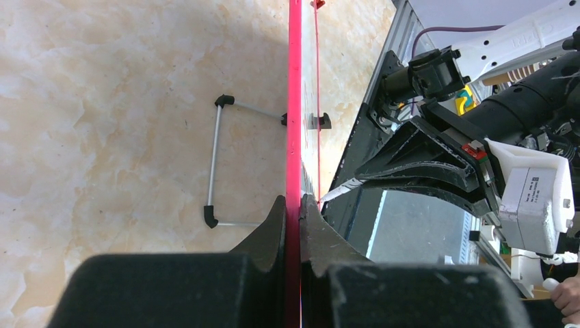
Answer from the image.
lens-to-surface at <1, 130> distance (inches):
9.0
greater camera distance (the surface at <65, 48>, the surface at <258, 104>):
surface at <258, 104>
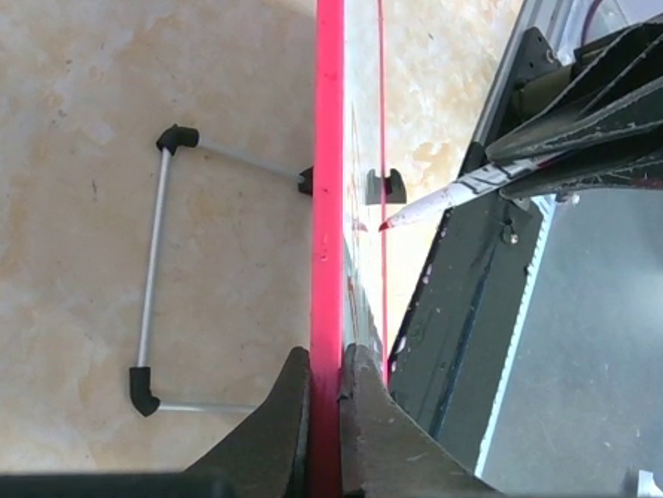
lens-to-surface at <577, 52> distance (inches):
26.5
greater camera distance (the surface at <346, 248>, the surface at <435, 139>):
surface at <435, 139>
